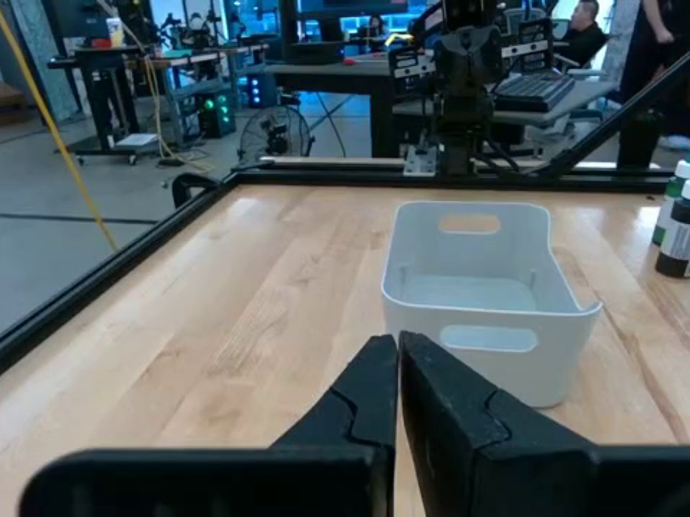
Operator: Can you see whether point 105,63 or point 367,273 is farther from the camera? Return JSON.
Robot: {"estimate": "point 105,63"}
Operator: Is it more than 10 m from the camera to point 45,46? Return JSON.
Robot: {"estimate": false}
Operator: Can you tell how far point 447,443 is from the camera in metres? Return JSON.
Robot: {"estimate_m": 0.071}
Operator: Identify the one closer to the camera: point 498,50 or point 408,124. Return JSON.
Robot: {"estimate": "point 498,50"}
